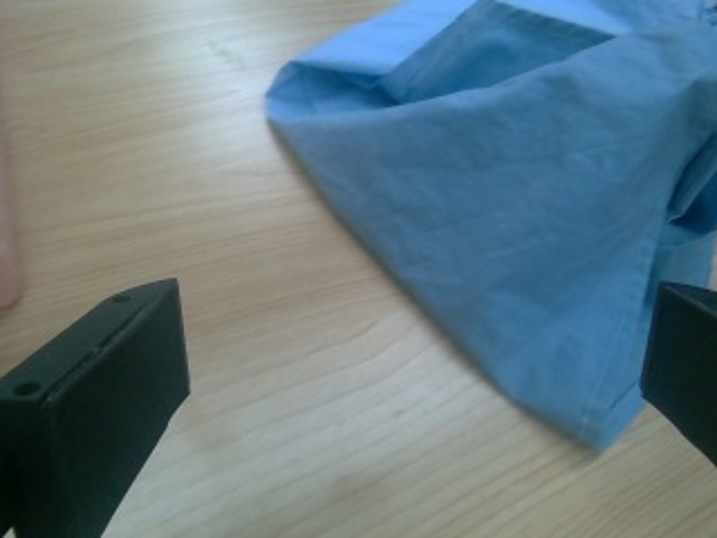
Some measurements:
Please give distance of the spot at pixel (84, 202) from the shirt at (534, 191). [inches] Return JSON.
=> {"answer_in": 7.1}
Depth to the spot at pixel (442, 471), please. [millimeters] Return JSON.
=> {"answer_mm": 158}
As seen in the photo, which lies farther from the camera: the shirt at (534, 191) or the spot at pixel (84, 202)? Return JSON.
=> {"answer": "spot at pixel (84, 202)"}
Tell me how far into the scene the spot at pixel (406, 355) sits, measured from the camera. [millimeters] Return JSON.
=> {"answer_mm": 180}
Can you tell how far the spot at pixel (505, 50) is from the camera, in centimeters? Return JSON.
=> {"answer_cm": 21.2}
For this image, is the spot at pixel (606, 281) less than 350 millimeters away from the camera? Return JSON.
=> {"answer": true}
